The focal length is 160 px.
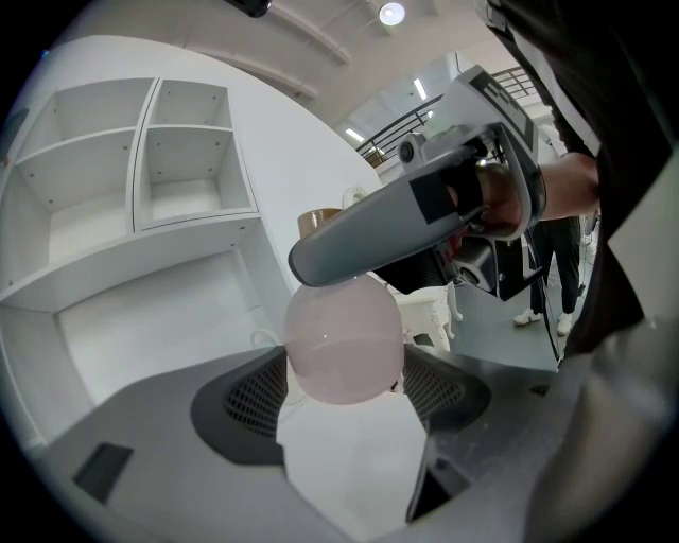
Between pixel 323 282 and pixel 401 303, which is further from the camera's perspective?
pixel 401 303

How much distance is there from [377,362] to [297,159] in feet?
3.79

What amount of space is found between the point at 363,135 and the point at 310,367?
17.605ft

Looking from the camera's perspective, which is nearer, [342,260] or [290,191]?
[342,260]

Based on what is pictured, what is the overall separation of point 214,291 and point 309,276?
0.57 metres

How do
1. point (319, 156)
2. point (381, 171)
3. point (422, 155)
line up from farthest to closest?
1. point (381, 171)
2. point (319, 156)
3. point (422, 155)

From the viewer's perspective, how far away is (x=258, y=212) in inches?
14.96

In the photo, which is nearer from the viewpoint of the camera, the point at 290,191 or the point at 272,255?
the point at 272,255

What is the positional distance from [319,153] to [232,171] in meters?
0.97

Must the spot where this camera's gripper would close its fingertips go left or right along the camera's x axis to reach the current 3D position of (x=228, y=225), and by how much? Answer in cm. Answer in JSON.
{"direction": "left", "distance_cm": 28.6}

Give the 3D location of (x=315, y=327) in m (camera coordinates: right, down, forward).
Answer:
(-0.012, 0.027, 0.073)

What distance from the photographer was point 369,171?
1.84 meters

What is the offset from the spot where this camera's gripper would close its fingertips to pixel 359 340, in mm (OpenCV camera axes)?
(0, -21, -41)

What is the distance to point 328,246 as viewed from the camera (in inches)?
2.50

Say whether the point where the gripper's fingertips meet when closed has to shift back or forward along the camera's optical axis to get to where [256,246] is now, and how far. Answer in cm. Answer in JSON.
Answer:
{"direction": "forward", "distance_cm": 32.9}

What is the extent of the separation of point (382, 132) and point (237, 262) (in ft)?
14.62

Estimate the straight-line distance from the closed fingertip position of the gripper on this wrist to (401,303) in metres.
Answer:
0.76

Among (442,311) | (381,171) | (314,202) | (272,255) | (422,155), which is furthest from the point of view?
(381,171)

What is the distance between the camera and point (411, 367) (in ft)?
0.24

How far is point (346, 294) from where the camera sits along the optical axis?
0.08 metres

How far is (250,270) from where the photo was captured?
52.3 centimetres

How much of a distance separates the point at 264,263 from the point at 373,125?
200.53 inches

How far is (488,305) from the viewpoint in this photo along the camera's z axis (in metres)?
1.40

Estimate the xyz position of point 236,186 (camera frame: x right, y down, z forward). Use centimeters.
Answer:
(-31.4, -25.3, 39.6)

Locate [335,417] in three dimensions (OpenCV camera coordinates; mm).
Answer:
(-13, 340, 294)

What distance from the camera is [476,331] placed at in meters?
1.30

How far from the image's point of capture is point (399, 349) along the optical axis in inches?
3.06
